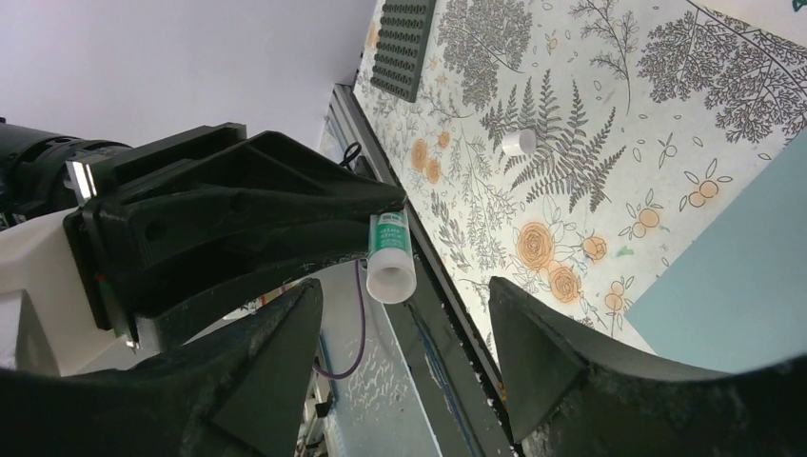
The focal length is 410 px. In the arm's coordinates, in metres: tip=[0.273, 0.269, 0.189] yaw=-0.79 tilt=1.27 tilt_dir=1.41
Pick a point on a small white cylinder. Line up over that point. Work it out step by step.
Small white cylinder: pixel (390, 262)
Going straight down, the gripper lands at: (687, 265)
Gap right in the image ≈ -0.011 m
Gap up in the image ≈ 0.007 m
Image right, in the arm's axes = (cos(yaw), sin(yaw)) = (cos(-0.79), sin(-0.79)) = (0.704, -0.710)
Image up, in the arm's axes = (-sin(yaw), cos(yaw)) = (0.710, 0.704)
Move = gap right × image right + gap up × image up = -0.011 × (0.704, -0.710) + 0.007 × (0.710, 0.704) = (-0.003, 0.013) m
New position = tip + move = (0.273, 0.269) + (-0.003, 0.013) = (0.270, 0.282) m
Distance to move = √((-0.003)² + 0.013²) = 0.013 m
Lined up already (within 0.02 m)? 0.013 < 0.02, so yes
